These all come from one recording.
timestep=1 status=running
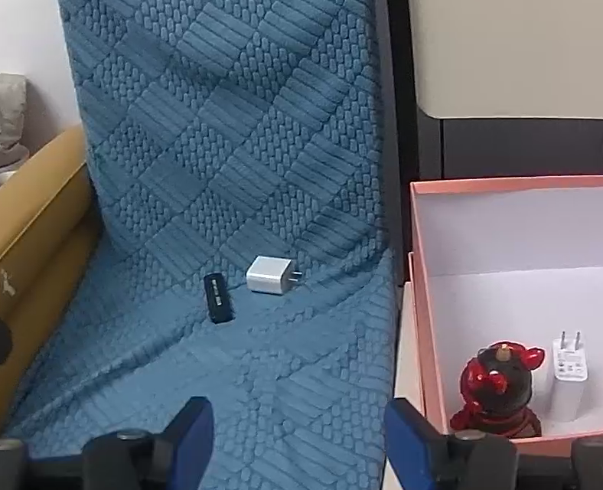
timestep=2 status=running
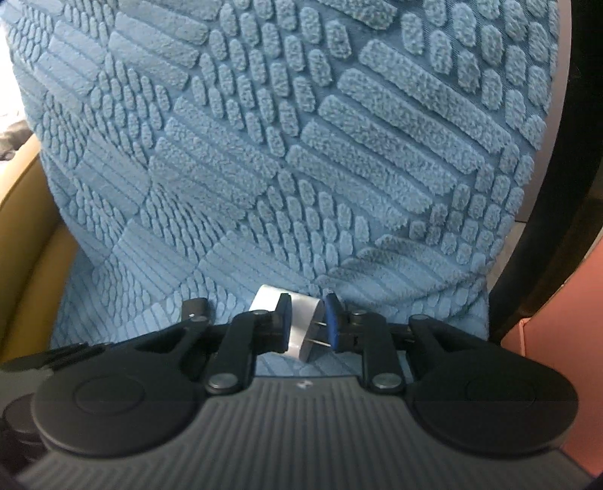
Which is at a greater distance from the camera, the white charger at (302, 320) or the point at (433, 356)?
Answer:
white charger at (302, 320)
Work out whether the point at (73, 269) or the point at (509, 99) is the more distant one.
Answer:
point at (73, 269)
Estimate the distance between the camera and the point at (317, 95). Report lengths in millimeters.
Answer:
102
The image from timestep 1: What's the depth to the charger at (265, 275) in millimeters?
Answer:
637
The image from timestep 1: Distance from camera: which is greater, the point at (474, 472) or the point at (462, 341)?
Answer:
point at (462, 341)
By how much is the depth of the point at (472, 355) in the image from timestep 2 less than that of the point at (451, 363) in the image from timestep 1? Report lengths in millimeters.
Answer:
450
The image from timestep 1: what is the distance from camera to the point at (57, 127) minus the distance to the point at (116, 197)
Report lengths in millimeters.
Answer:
436
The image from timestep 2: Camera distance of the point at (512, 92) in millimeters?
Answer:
73
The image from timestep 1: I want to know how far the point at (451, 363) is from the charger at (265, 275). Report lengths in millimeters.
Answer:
234
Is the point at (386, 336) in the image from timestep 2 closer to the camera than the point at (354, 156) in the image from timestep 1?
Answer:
yes
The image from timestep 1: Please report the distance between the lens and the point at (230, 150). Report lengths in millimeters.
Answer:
610
